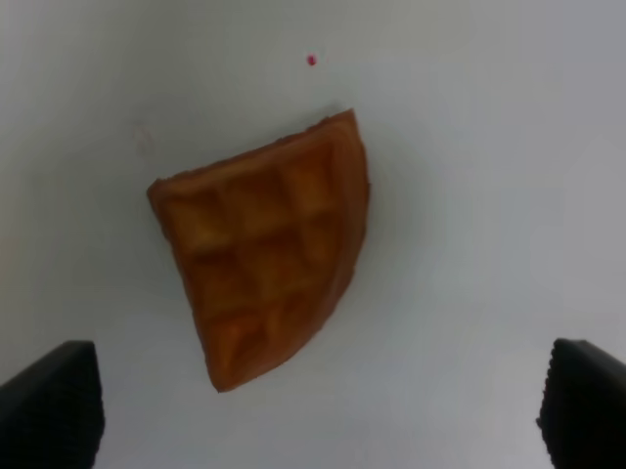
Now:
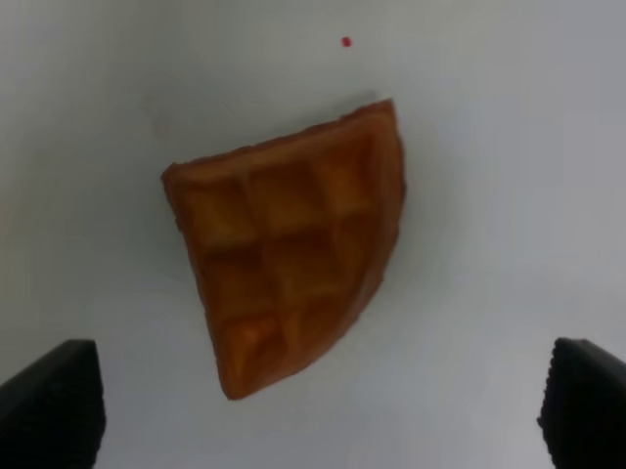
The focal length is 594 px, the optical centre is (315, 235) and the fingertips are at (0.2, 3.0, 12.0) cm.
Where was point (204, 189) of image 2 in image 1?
[186, 199]
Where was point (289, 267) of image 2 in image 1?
[266, 265]
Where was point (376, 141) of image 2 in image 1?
[337, 147]
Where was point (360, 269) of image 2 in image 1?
[330, 263]
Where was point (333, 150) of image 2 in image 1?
[299, 157]
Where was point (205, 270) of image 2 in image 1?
[190, 272]
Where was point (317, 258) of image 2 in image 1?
[290, 255]
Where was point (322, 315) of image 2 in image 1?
[298, 308]
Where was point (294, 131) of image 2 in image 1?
[266, 143]
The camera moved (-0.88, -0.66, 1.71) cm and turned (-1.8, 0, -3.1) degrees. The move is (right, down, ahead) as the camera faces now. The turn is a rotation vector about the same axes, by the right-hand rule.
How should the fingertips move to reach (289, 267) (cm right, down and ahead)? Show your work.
In image 1: (266, 265)
Lens distortion: small
Without the rotation = (266, 265) rotated by (1.8, 0, 3.1) degrees = (265, 244)
Shift in x = 265 - 289 = -24 px
Pixels from centre = 265 - 315 = -50 px
Depth = (focal length × move right - pixels from centre × move ahead) / shift = (594 × (-0.88) - (-50) × 1.71) / (-24) = (-522.72 - (-85.5)) / (-24) = -437.22 / (-24) = 18.2 cm
Right of the camera = (x - centre x) × depth / focal length = (289 - 315) × 18.2 / 594 = -0.8 cm
Down from the camera = (y - centre y) × depth / focal length = (267 - 235) × 18.2 / 594 = 1.0 cm
Offset = (right, down, depth) - fingertips = (-0.8, 1.0, 18.2) - (0.2, 3.0, 12.0) = (-1.0, -2.0, 6.2) cm
Would the fingertips close on that exact spot? no
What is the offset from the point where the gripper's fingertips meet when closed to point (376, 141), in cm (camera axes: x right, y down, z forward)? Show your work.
In image 1: (337, 147)
Lens distortion: small
Without the rotation = (337, 147) rotated by (1.8, 0, 3.1) degrees = (342, 129)
Shift in x = 342 - 376 = -34 px
Pixels from centre = 342 - 315 = 27 px
Depth = (focal length × move right - pixels from centre × move ahead) / shift = (594 × (-0.88) - 27 × 1.71) / (-34) = (-522.72 - 46.17) / (-34) = -568.89 / (-34) = 16.7 cm
Right of the camera = (x - centre x) × depth / focal length = (376 - 315) × 16.7 / 594 = 1.7 cm
Down from the camera = (y - centre y) × depth / focal length = (141 - 235) × 16.7 / 594 = -2.6 cm
Offset = (right, down, depth) - fingertips = (1.7, -2.6, 16.7) - (0.2, 3.0, 12.0) = (1.5, -5.6, 4.7) cm
Would the fingertips close on that exact spot? no
